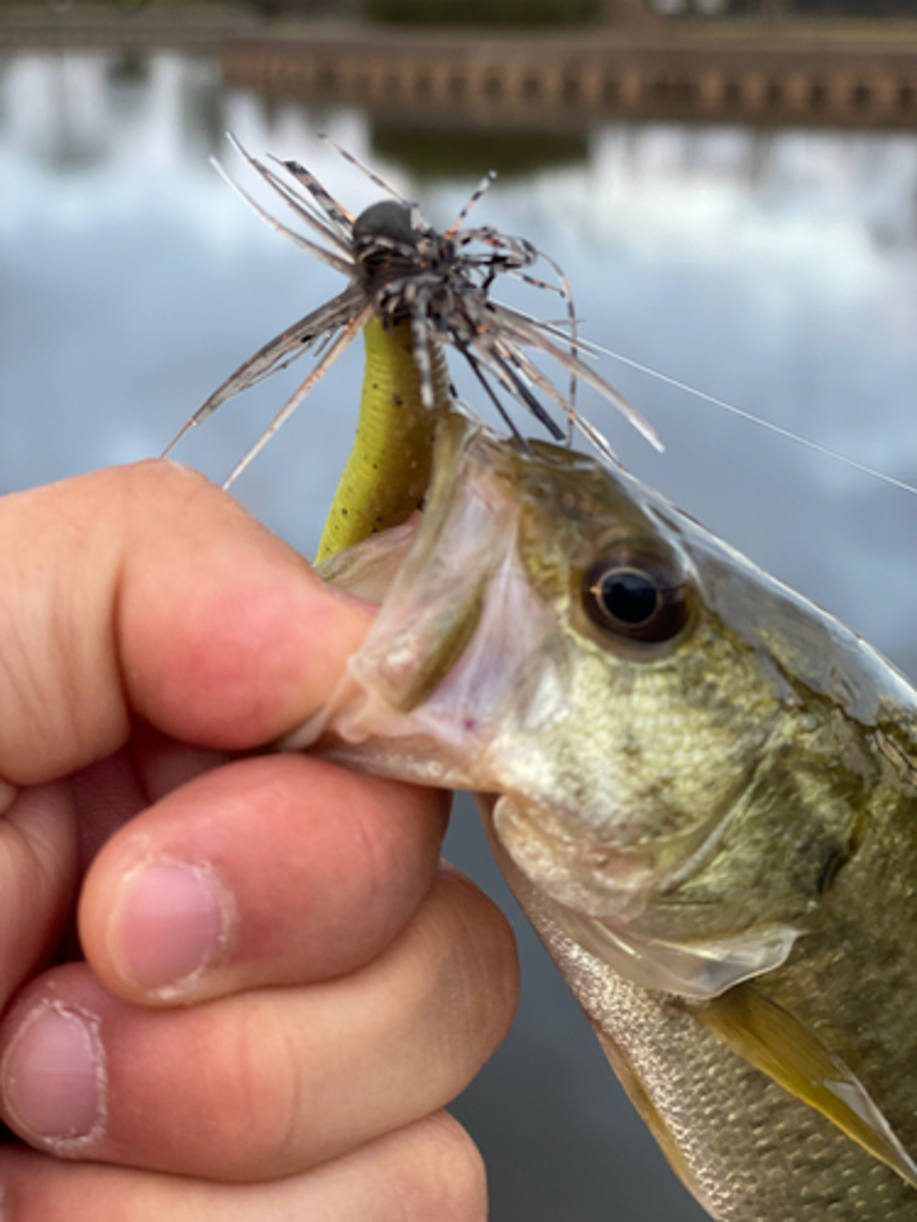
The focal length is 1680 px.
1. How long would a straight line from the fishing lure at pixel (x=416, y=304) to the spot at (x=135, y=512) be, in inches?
around 1.4 inches
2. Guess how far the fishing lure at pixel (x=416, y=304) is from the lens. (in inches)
around 6.1 inches
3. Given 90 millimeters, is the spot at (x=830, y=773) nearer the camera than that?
no
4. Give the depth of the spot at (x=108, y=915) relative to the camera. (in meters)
around 0.154 meters
